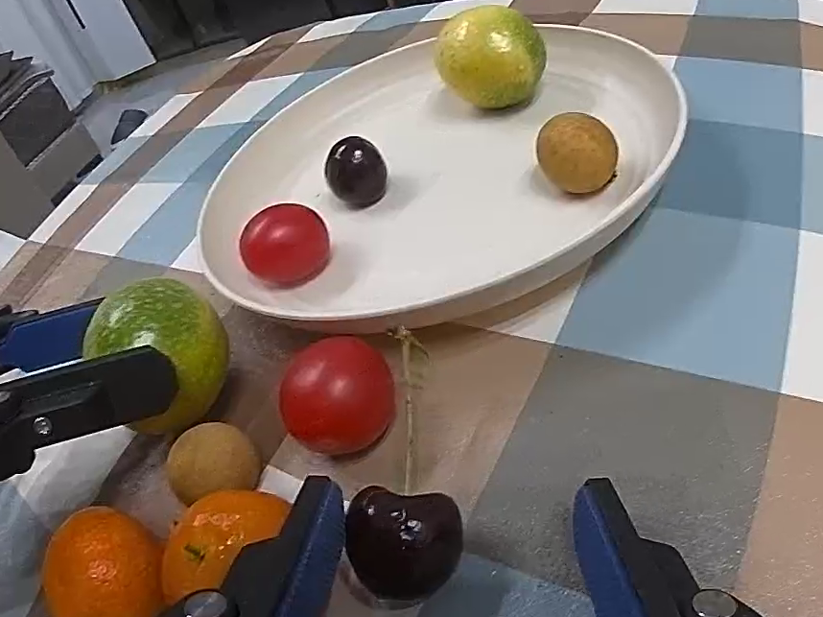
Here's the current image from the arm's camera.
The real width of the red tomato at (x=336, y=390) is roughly 3 cm.
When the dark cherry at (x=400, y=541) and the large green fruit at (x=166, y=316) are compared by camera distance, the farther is the large green fruit.
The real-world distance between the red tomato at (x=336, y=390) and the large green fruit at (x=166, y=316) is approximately 6 cm.
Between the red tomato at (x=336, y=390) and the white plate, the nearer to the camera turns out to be the red tomato.
